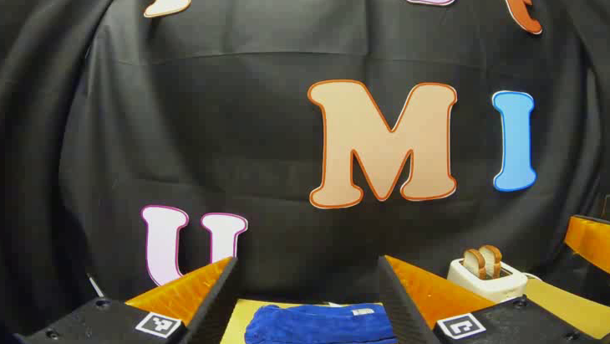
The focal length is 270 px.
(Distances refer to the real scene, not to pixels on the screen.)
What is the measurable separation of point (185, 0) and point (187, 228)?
719mm

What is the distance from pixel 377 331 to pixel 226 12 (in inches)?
36.30

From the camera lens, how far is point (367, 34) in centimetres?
54.6

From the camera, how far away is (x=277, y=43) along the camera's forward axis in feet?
1.822

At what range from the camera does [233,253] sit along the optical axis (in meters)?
0.596

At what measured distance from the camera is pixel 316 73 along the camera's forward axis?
562 mm

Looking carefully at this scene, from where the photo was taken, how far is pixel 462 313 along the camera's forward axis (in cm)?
7.8

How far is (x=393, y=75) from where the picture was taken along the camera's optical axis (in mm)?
556

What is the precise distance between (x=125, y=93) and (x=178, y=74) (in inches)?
7.05

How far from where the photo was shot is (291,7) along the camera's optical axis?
1.784 ft

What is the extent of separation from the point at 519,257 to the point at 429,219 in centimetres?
31.1

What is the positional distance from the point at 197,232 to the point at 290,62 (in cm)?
51.5

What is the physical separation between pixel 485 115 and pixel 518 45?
324 millimetres

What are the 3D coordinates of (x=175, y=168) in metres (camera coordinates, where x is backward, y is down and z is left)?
(-0.600, -0.002, 0.317)

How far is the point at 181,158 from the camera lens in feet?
1.957

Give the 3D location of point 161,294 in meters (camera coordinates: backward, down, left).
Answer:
(-0.095, 0.064, 0.063)

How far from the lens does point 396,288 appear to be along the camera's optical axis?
0.366 ft

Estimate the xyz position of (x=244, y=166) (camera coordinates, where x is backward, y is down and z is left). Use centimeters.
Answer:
(-59.2, -1.3, 13.7)
